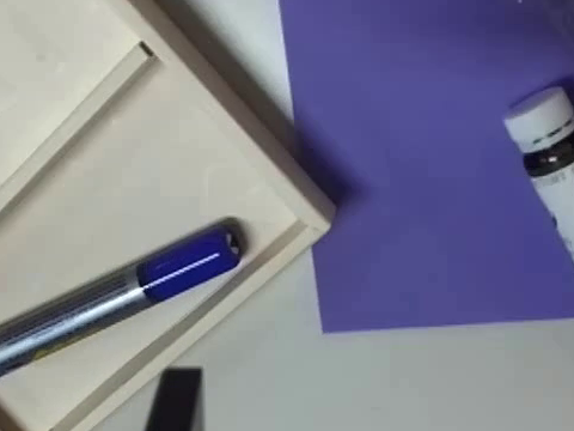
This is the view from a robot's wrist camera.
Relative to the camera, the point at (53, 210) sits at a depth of 0.354 metres.
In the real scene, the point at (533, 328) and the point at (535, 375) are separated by 0.021 metres, point to point.
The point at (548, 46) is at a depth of 0.310 metres.
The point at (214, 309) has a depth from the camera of 0.331 metres.
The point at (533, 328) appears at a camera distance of 0.343 metres.
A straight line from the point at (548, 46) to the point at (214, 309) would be 0.151 metres long.
